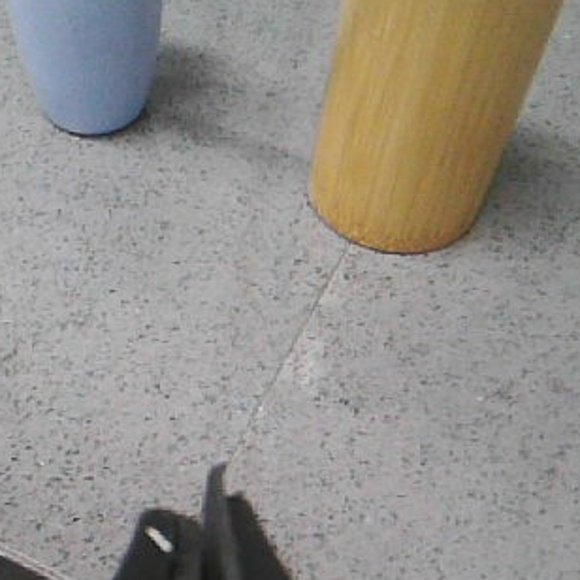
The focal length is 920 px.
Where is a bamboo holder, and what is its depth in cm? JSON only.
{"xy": [477, 44], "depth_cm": 32.9}
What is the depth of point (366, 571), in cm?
32.2
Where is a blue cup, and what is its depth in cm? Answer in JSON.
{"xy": [83, 0], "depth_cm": 38.7}
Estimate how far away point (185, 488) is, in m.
0.341
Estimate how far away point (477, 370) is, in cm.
37.7
